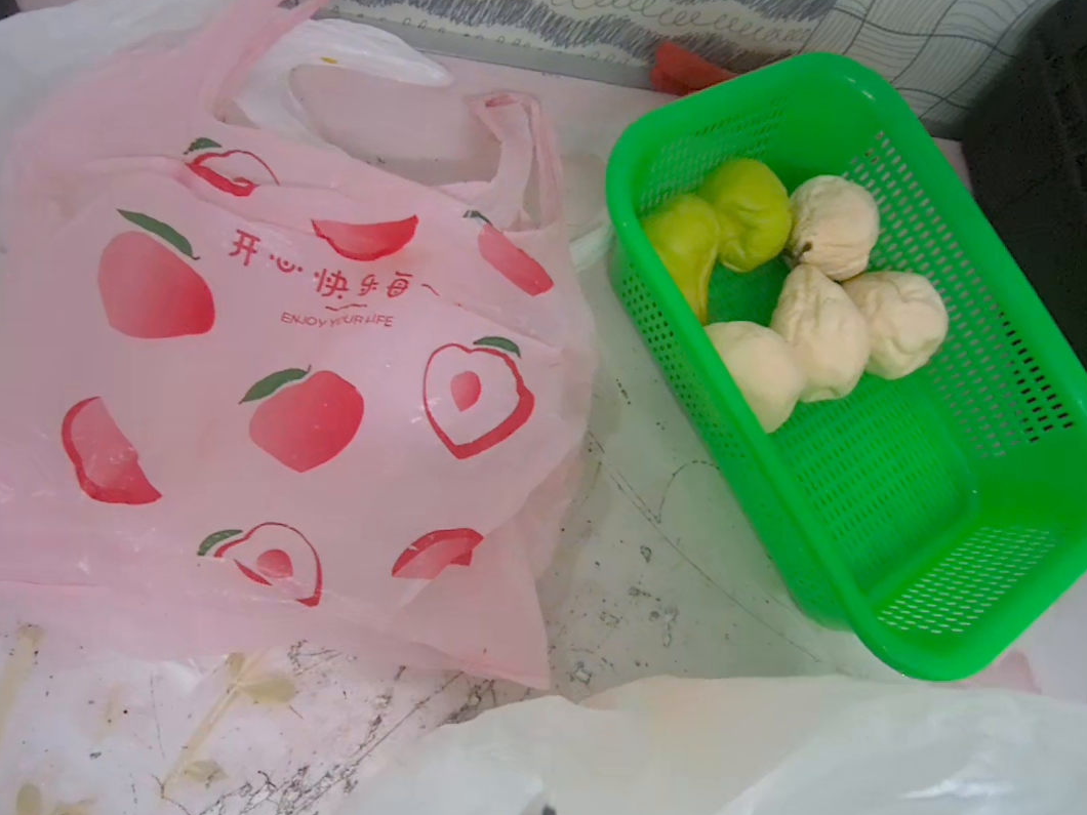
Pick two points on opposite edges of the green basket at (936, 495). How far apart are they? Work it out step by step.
Real span: about 37.4 cm
Edges: (708, 89), (1024, 628)
Span in pixels = sqrt((1024 - 708)^2 + (628 - 89)^2) = 625 px
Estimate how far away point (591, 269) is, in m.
0.51
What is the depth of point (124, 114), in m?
0.36
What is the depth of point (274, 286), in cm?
37.7
